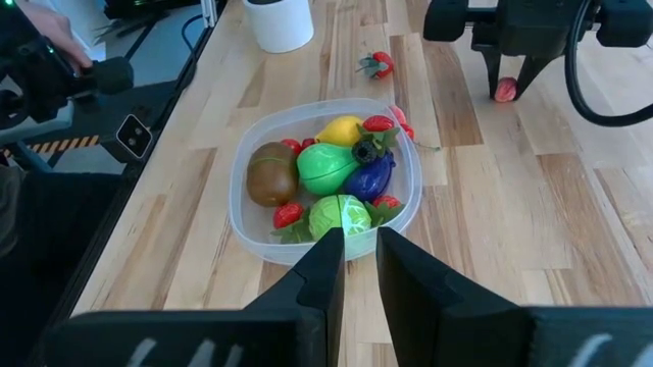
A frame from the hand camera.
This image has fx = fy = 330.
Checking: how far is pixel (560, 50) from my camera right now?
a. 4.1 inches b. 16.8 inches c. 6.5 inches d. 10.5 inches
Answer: d
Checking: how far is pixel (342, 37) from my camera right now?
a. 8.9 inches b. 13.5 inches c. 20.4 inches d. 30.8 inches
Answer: c
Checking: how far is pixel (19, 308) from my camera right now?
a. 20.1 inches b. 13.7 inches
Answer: b
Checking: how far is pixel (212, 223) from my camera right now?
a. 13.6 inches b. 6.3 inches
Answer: a
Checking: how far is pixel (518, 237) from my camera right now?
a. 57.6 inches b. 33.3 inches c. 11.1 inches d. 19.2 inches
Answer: c
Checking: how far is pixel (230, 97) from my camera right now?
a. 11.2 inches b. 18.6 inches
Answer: b
